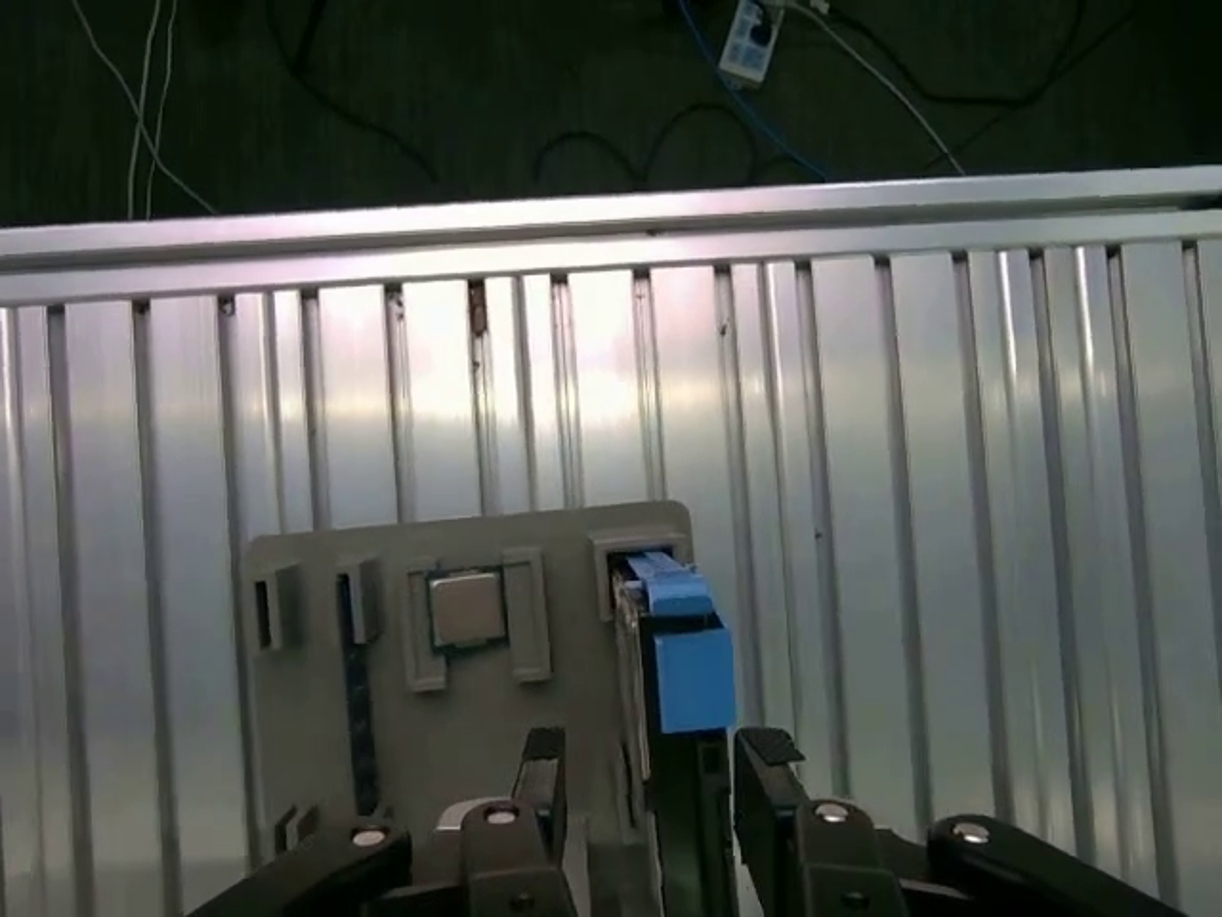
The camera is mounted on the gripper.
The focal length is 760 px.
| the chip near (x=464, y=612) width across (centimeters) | 3.2 |
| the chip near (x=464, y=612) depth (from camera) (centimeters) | 34.3 |
